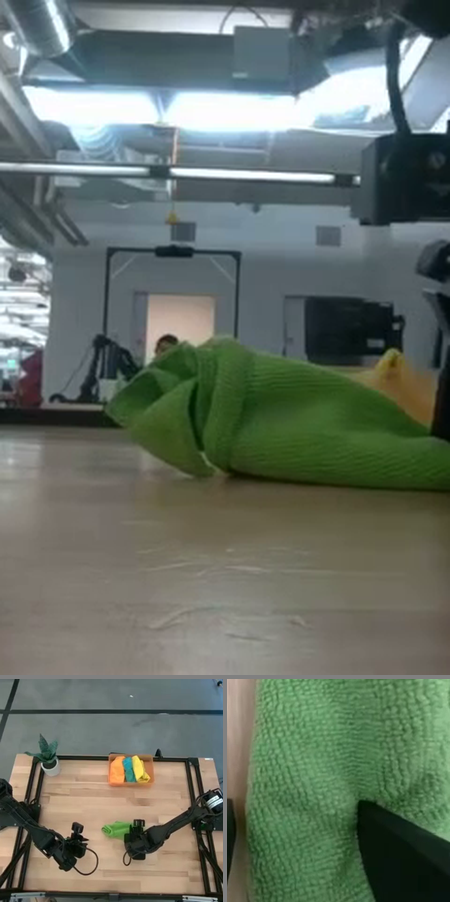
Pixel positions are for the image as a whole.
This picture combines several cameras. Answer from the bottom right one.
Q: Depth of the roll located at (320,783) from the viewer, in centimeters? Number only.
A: 9.9
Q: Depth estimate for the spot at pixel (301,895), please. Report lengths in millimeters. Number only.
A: 102
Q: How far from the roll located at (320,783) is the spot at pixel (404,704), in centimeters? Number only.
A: 3.3
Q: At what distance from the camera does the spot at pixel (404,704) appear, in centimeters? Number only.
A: 10.0
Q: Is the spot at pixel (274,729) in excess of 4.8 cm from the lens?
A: Yep
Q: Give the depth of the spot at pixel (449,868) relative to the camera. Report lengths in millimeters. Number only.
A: 71
